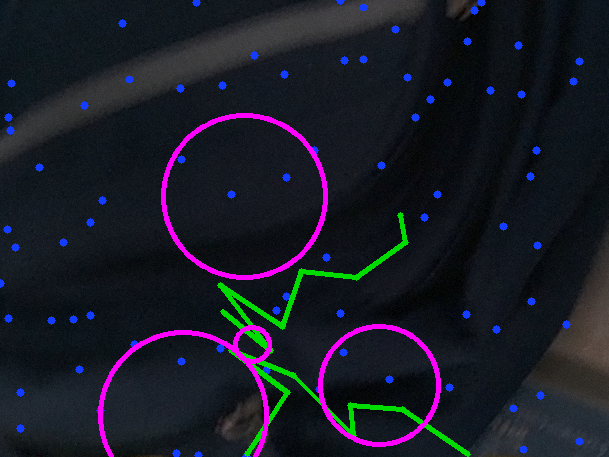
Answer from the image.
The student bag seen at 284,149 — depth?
0.200 meters

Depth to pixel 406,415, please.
0.186 meters

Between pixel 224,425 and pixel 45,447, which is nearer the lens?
pixel 224,425

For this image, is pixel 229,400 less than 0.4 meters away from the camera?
yes

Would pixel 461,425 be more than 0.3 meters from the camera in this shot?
no

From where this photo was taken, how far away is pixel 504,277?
0.165 meters

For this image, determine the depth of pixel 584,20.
0.177 meters

